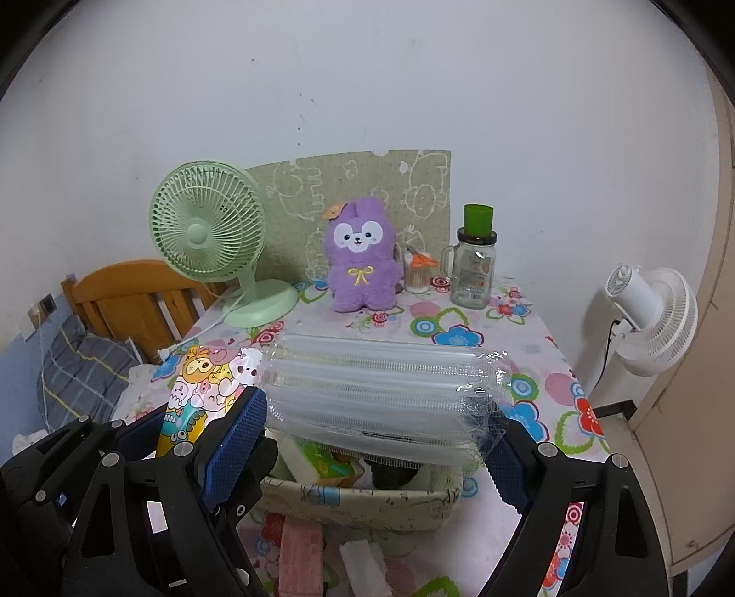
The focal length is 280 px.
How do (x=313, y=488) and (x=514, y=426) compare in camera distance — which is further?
(x=313, y=488)

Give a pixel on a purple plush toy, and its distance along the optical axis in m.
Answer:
(361, 257), 0.496 m

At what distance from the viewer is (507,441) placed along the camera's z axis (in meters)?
0.074

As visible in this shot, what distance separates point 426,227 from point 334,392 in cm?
53.1

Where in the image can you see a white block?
(363, 560)

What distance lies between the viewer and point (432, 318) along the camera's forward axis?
1.614ft

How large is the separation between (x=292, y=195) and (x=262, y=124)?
17.8cm

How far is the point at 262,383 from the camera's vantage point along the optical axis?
0.393 feet

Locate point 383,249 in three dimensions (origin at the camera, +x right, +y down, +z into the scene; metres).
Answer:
(0.034, -0.118, 0.505)

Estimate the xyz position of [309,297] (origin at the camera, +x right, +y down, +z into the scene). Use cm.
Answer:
(-11.9, -3.6, 59.6)

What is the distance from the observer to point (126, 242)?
2.018 feet

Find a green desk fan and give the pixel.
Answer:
(212, 230)

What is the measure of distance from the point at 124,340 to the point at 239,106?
0.901 metres

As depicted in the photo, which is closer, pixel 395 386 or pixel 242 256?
pixel 395 386

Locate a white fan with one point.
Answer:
(653, 317)

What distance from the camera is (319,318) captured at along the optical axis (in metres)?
0.524

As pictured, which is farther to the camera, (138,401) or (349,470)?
(138,401)

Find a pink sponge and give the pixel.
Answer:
[301,556]

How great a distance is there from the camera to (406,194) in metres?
0.537

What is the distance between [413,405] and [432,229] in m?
0.537

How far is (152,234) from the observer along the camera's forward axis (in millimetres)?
371

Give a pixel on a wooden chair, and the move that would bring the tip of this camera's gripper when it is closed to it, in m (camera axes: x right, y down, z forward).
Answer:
[138,299], offset (-0.734, -0.086, 0.568)

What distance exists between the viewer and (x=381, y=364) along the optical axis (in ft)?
0.354
